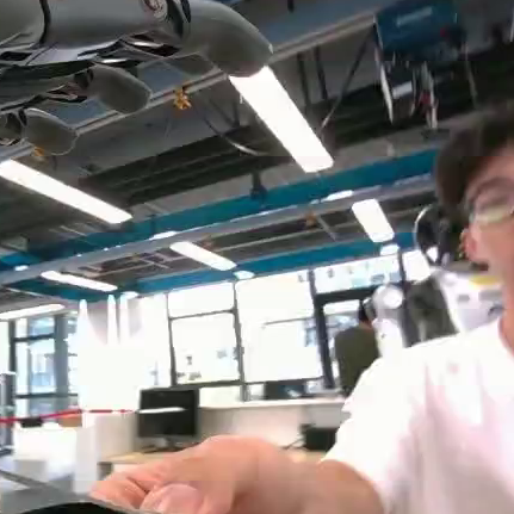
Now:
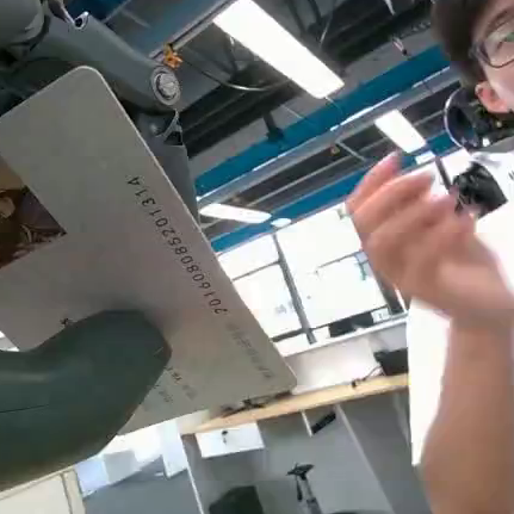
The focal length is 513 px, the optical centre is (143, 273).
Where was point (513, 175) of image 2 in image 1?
[462, 298]
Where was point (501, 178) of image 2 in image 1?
[451, 296]
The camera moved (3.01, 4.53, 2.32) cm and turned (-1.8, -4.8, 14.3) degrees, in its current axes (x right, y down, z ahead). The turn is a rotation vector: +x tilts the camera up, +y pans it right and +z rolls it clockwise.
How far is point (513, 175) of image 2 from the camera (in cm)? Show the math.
Same point in image 1: (462, 298)
Lens distortion: too large to triangulate
Estimated depth ≈ 134.3 cm
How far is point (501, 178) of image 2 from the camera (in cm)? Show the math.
Same point in image 1: (451, 296)
Lens distortion: too large to triangulate
Estimated depth ≈ 135.1 cm
